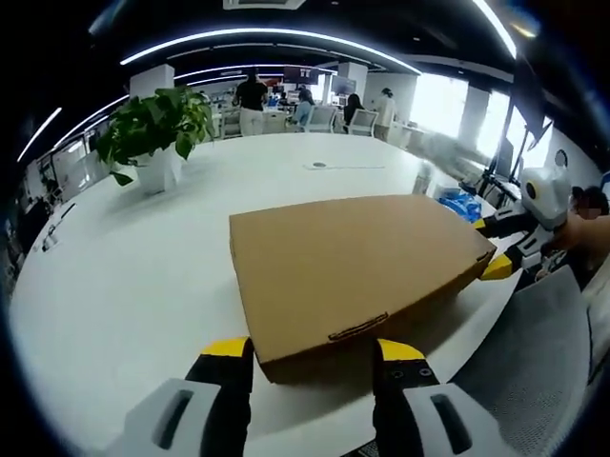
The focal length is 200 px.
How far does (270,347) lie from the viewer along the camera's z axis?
0.300 ft

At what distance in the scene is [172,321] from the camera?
7.46 inches

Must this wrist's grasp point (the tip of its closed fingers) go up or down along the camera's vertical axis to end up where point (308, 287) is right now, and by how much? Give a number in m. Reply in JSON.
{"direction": "up", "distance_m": 0.026}

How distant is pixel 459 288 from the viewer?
0.167m

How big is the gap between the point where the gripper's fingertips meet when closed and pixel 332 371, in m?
0.092

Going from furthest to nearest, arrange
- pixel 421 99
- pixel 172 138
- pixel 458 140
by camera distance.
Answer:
pixel 421 99 > pixel 458 140 > pixel 172 138

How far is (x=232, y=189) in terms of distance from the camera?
1.421 ft

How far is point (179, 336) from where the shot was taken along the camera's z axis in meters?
0.178

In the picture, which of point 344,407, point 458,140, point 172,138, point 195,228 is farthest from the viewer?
point 458,140

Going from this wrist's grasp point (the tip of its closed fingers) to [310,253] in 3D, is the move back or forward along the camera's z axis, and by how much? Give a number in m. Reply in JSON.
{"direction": "forward", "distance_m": 0.023}

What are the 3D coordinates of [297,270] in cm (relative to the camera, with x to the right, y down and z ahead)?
(-1.1, 1.5, 13.3)

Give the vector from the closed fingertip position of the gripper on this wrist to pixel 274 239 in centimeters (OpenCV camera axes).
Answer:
(-2.9, -5.7, 3.4)

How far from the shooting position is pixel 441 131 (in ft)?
10.505

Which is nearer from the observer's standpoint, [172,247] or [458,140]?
[172,247]

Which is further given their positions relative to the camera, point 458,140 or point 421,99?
point 421,99

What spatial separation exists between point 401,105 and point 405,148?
137.0 centimetres

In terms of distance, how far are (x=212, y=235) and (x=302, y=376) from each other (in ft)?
0.854

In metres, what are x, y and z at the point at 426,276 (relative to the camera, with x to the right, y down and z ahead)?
(0.086, 0.022, 0.136)

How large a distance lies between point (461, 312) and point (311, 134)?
1.070 metres

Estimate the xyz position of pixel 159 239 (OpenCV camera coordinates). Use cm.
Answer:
(-28.5, -1.6, 29.0)

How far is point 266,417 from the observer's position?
0.435 feet

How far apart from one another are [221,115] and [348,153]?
8.649 ft

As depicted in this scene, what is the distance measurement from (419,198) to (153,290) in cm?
40.2

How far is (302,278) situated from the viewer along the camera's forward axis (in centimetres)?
12.8

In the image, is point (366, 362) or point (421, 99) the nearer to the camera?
point (366, 362)

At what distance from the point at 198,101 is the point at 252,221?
0.528m

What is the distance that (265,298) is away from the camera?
4.52 inches
